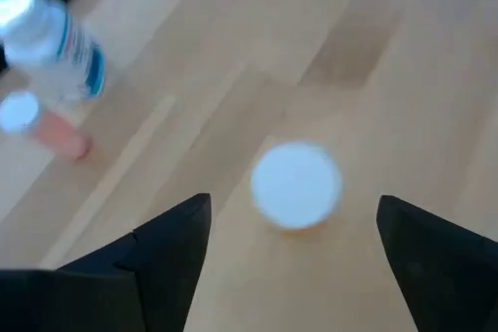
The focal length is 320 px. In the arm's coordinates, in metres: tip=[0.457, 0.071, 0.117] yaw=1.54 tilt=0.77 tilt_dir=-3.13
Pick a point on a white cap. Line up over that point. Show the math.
White cap: pixel (294, 184)
Going straight down, the gripper lands at: (289, 255)
Gap right in the picture ≈ 0.002 m
Gap up in the picture ≈ 0.026 m
Picture right, in the arm's axes = (cos(yaw), sin(yaw)) = (cos(1.54), sin(1.54)) = (0.031, 1.000)
Picture up, in the arm's axes = (-sin(yaw), cos(yaw)) = (-1.000, 0.031)
Move = gap right * picture right + gap up * picture up = 0.002 * (0.031, 1.000) + 0.026 * (-1.000, 0.031) = (-0.026, 0.003) m
New position = tip + move = (0.457, 0.071) + (-0.026, 0.003) = (0.431, 0.074) m
Distance to move = sqrt((-0.026)^2 + 0.003^2) = 0.026 m
Lined up before the move (within 0.02 m)? 0.026 >= 0.02, so no
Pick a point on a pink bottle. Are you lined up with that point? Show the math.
Pink bottle: pixel (46, 129)
Going straight down, the gripper lands at: (289, 255)
Gap right in the picture ≈ -0.158 m
Gap up in the picture ≈ 0.074 m
Picture right, in the arm's axes = (cos(yaw), sin(yaw)) = (cos(1.54), sin(1.54)) = (0.031, 1.000)
Picture up, in the arm's axes = (-sin(yaw), cos(yaw)) = (-1.000, 0.031)
Move = gap right * picture right + gap up * picture up = -0.158 * (0.031, 1.000) + 0.074 * (-1.000, 0.031) = (-0.079, -0.156) m
New position = tip + move = (0.457, 0.071) + (-0.079, -0.156) = (0.378, -0.085) m
Distance to move = sqrt((-0.079)^2 + (-0.156)^2) = 0.175 m
Lined up (within 0.02 m)? 0.175 >= 0.02, so no
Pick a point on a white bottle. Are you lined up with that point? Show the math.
White bottle: pixel (46, 36)
Going straight down, the gripper lands at: (289, 255)
Gap right in the picture ≈ -0.159 m
Gap up in the picture ≈ 0.132 m
Picture right, in the arm's axes = (cos(yaw), sin(yaw)) = (cos(1.54), sin(1.54)) = (0.031, 1.000)
Picture up, in the arm's axes = (-sin(yaw), cos(yaw)) = (-1.000, 0.031)
Move = gap right * picture right + gap up * picture up = -0.159 * (0.031, 1.000) + 0.132 * (-1.000, 0.031) = (-0.137, -0.155) m
New position = tip + move = (0.457, 0.071) + (-0.137, -0.155) = (0.320, -0.084) m
Distance to move = sqrt((-0.137)^2 + (-0.155)^2) = 0.207 m
Lined up (within 0.02 m)? 0.207 >= 0.02, so no
